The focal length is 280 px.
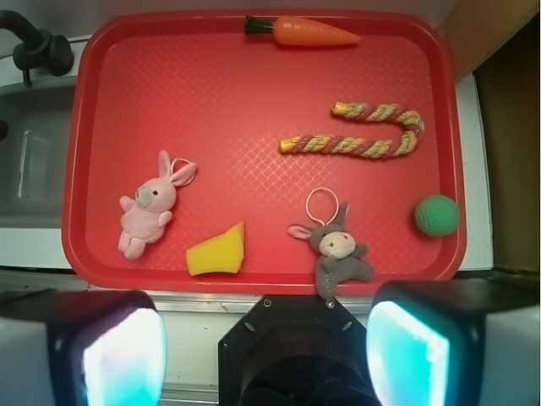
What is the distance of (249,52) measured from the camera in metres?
0.299

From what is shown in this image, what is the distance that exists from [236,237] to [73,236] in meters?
0.166

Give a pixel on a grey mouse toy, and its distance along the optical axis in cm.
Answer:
(338, 250), 24.3 cm

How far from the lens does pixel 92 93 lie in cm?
29.2

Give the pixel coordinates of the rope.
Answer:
[373,150]

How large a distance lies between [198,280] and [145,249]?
0.208 feet

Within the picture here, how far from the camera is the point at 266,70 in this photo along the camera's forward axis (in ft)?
0.974

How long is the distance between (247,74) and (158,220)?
180mm

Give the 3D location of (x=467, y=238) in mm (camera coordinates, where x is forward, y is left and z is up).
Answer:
(286, -226, -33)

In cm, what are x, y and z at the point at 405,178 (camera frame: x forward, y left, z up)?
(28.5, -15.4, 3.0)

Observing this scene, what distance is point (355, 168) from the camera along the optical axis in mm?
286

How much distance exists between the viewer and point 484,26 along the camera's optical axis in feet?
0.767

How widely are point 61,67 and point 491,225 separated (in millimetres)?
509

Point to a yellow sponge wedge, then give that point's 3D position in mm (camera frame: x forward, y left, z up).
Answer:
(218, 252), at (262, 36, -43)

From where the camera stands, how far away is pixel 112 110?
0.294 metres

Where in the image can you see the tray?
[254, 94]

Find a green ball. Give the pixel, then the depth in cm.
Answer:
(437, 214), 25.0 cm

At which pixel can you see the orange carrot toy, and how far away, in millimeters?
[308,31], 286 millimeters

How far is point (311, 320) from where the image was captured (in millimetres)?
254

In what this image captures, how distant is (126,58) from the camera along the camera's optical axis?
0.982ft
